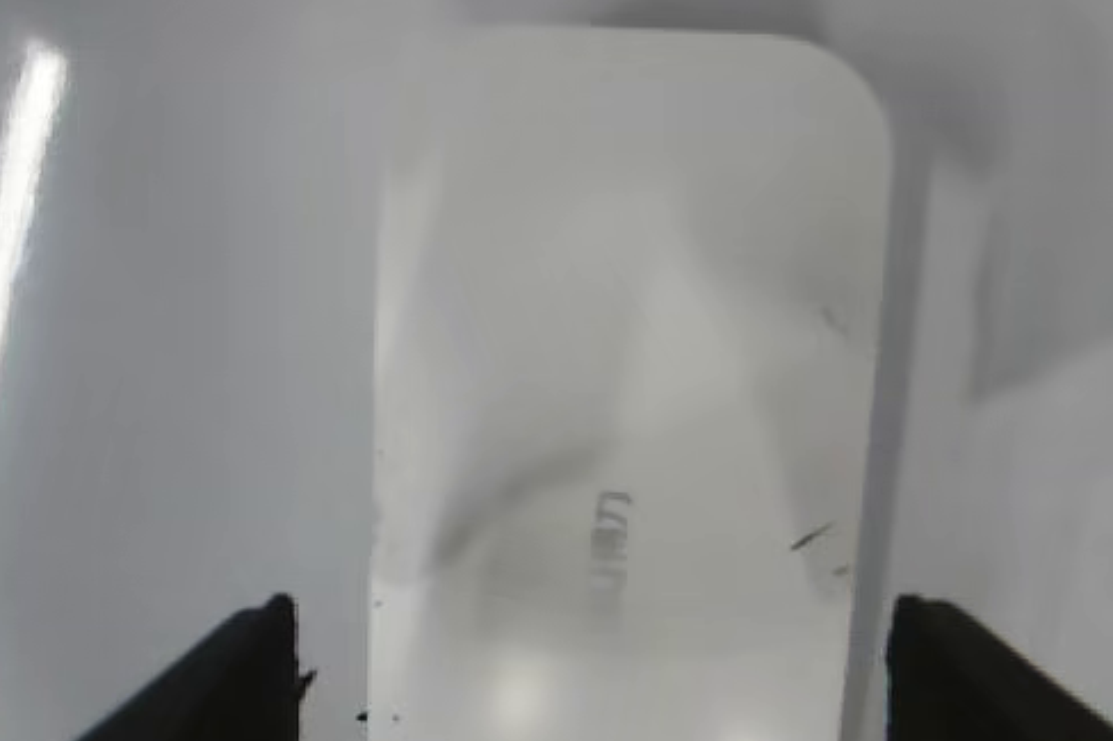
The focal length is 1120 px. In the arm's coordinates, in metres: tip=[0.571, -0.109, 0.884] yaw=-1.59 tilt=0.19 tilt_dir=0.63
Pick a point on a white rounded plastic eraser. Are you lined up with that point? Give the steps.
White rounded plastic eraser: at (632, 249)
Spot straight below the gripper: (599, 605)
Error right in the picture ≈ 0.003 m
Error up in the picture ≈ 0.043 m
Picture right, in the arm's axes = (cos(yaw), sin(yaw)) = (cos(-1.59), sin(-1.59)) = (-0.019, -1.000)
Picture up, in the arm's axes = (-sin(yaw), cos(yaw)) = (1.000, -0.019)
Move = error right * picture right + error up * picture up = 0.003 * (-0.019, -1.000) + 0.043 * (1.000, -0.019) = (0.043, -0.004) m
Goal = tip + move = (0.571, -0.109) + (0.043, -0.004) = (0.614, -0.113) m
Length of the move = sqrt(0.043^2 + (-0.004)^2) = 0.043 m
Lined up (within 0.02 m)? 0.043 >= 0.02, so no
